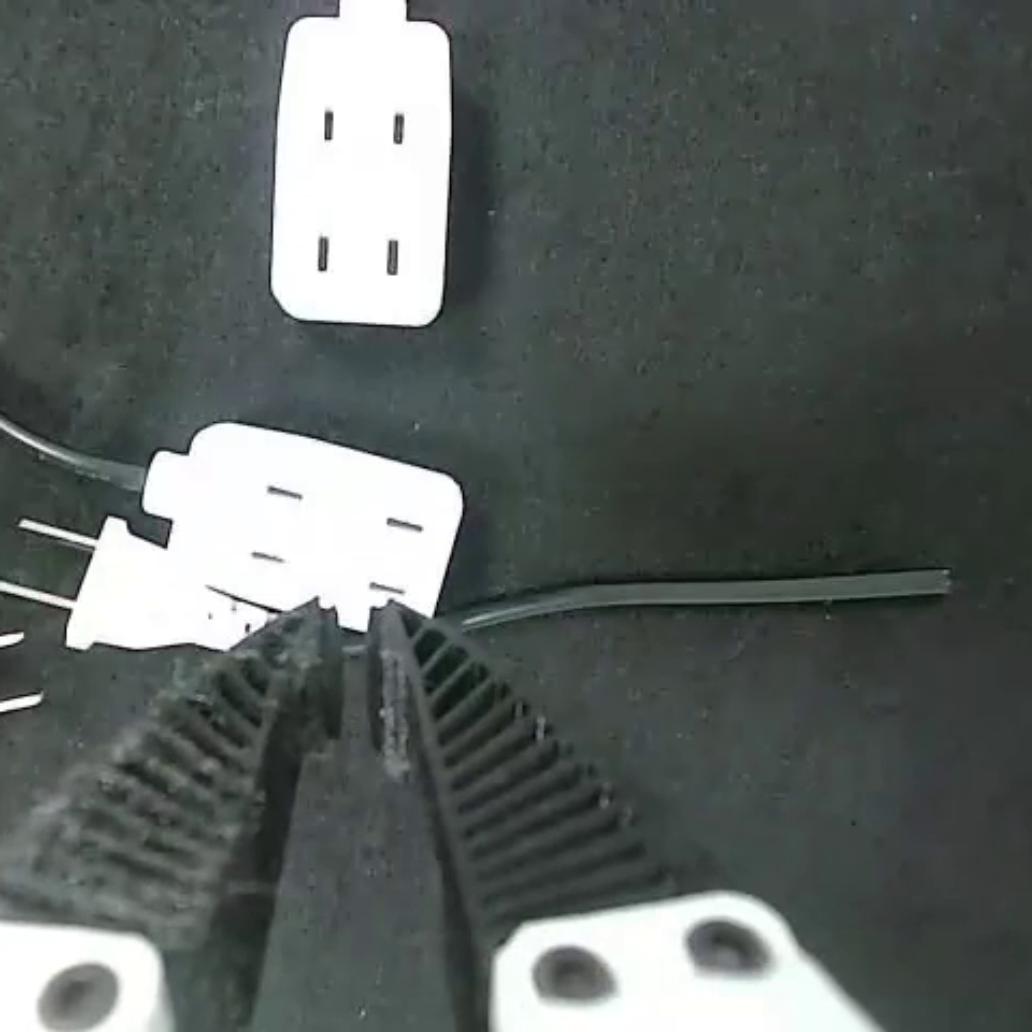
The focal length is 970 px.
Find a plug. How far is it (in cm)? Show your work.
Position in the image: (364, 119)
Edge pixels: (275, 158), (449, 165)
Span in pixels = √((449 − 275)² + (165 − 158)²) = 174 px
Physical span ≈ 3.0 cm
Distance = focal length × physical span / span in pixels = 970 × 3.0 / 174 = 16.7 cm
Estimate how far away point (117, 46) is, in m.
0.181
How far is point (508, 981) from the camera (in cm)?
7.3
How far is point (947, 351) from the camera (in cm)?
18.2
